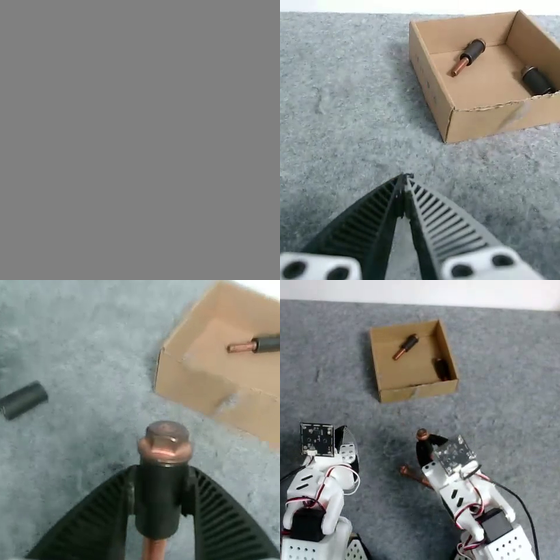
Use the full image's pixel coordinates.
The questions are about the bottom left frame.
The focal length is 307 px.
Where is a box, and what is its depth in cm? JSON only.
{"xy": [246, 411], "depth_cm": 24.8}
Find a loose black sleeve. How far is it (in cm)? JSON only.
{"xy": [22, 399], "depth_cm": 23.8}
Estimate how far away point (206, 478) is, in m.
0.12
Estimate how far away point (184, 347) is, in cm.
30.4
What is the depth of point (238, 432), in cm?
26.6
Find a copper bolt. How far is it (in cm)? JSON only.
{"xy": [164, 443], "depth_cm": 10.8}
